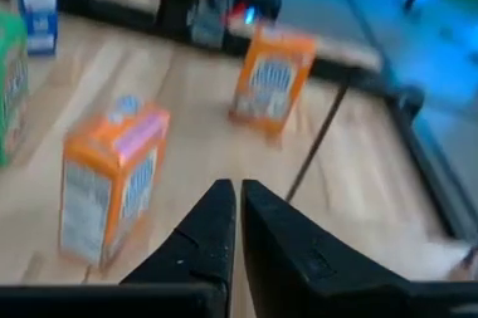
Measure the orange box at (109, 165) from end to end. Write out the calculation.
Real size ≈ 13.1 cm
Edges: (86, 261), (127, 95)
Apparent size = √((127 − 86)² + (261 − 95)²) = 171 px
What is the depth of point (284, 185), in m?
0.46
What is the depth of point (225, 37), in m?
0.68
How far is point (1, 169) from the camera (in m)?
0.38
